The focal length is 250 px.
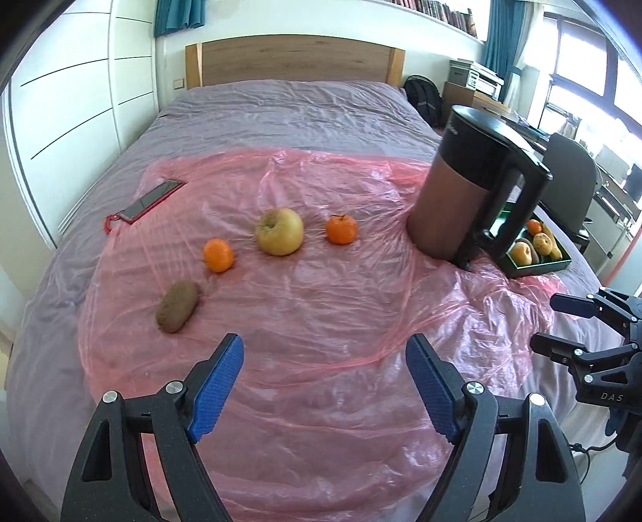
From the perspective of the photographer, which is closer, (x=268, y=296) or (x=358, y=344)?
(x=358, y=344)

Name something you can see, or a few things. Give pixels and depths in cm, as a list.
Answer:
- yellow apple (280, 231): 31.9 cm
- mandarin (341, 229): 35.2 cm
- purple bed (289, 109): 93.3 cm
- kiwi (177, 307): 25.3 cm
- red case (149, 201): 42.3 cm
- pink plastic sheet (321, 305): 28.4 cm

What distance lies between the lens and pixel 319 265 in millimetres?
328

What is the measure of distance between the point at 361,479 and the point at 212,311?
0.799 ft

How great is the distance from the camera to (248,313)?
0.272 meters

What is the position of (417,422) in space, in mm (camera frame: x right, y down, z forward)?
(91, 144, 191)

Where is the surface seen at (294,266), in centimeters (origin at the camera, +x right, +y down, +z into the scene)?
(-3.6, -0.7, 32.7)

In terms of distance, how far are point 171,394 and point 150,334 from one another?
23.1 cm

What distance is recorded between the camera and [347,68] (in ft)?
4.226

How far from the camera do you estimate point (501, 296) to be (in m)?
0.303

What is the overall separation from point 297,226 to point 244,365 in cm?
19.1

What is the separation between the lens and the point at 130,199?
0.424 metres

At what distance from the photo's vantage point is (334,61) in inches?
48.81

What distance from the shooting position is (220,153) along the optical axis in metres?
0.522

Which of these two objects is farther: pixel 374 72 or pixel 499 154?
pixel 374 72

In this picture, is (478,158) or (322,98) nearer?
(478,158)

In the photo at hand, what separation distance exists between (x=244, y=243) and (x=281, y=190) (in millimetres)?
132

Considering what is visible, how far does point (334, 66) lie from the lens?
1269mm
